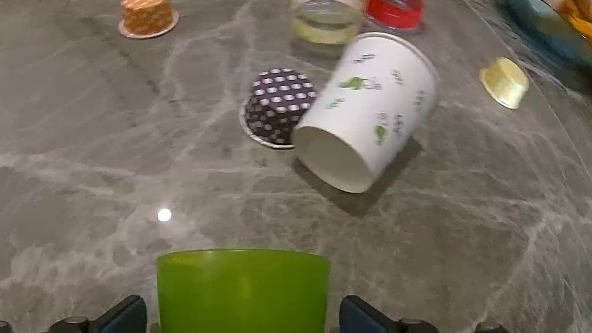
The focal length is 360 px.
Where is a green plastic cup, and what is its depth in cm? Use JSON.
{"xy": [243, 317], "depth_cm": 11.8}
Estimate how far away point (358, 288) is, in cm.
19.9
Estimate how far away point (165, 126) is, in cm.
23.4
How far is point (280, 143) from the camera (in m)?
0.230
